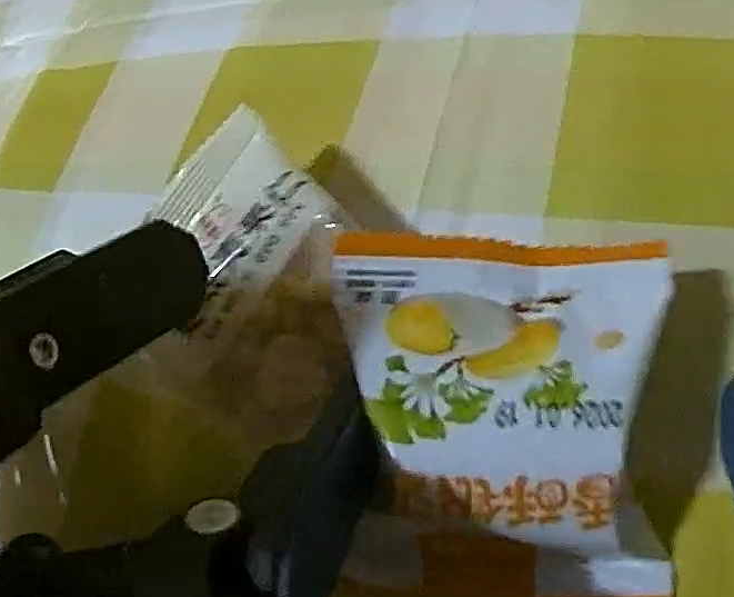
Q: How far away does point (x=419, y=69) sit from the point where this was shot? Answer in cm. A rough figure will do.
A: Point (x=419, y=69) appears at a camera distance of 18 cm.
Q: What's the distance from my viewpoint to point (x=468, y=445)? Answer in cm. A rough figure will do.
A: In this image, the depth of point (x=468, y=445) is roughly 10 cm.
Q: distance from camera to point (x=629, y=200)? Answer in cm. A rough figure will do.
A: From the viewpoint of this photo, point (x=629, y=200) is 14 cm away.
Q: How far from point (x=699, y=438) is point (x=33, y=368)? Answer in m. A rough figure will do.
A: A string stretched from point (x=33, y=368) to point (x=699, y=438) would measure 0.11 m.
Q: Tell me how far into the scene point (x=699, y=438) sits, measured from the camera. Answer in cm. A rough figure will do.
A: From the lens, point (x=699, y=438) is about 11 cm away.
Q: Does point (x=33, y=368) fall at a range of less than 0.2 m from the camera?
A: Yes
